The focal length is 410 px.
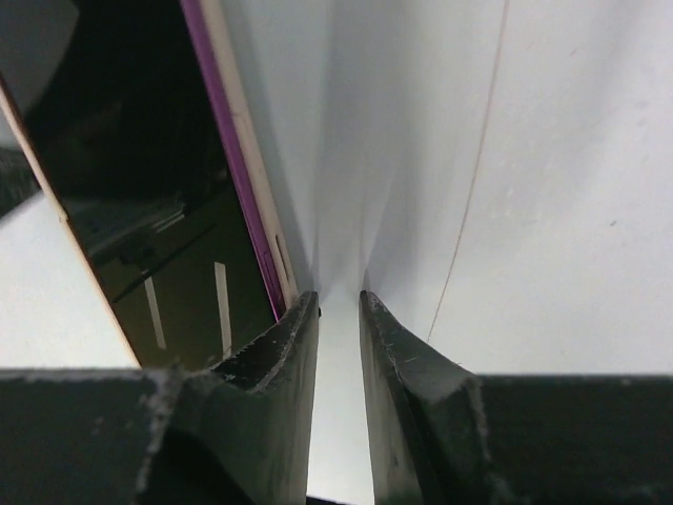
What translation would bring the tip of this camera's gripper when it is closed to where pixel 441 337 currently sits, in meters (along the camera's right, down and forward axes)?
(0.039, 0.016, 0.009)

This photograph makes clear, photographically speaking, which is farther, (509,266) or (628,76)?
(509,266)

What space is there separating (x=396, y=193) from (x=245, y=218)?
0.053 m

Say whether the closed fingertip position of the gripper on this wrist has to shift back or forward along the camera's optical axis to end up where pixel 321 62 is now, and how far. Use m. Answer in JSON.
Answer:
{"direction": "back", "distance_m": 0.023}

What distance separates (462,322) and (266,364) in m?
0.093

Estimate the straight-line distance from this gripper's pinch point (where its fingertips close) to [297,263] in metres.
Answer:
0.021

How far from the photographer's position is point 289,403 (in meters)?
0.073

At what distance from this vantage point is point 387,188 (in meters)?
0.139

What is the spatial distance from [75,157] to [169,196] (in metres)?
0.034

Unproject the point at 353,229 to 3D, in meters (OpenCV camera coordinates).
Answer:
(0.004, -0.008, 0.147)

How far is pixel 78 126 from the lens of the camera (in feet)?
0.449

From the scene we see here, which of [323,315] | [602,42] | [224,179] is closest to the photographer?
[602,42]

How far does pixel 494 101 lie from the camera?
12.4 cm

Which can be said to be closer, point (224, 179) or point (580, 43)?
point (580, 43)

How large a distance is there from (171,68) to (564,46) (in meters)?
0.115

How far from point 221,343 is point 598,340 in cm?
14.3

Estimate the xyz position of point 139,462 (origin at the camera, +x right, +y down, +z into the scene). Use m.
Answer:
(-0.015, 0.016, 0.031)

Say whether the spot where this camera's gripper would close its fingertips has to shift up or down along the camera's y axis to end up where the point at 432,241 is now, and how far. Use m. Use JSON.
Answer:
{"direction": "up", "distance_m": 0.021}

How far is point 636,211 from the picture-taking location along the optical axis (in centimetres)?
13.0

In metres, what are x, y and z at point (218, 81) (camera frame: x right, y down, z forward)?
(-0.038, -0.053, 0.128)

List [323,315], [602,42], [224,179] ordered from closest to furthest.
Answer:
[602,42], [224,179], [323,315]

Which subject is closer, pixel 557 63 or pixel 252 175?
pixel 557 63

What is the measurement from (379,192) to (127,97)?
86 millimetres

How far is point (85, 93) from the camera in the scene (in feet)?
0.434

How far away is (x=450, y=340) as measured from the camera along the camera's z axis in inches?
6.23

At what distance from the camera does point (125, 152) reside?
0.455ft

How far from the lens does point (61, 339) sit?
192 millimetres
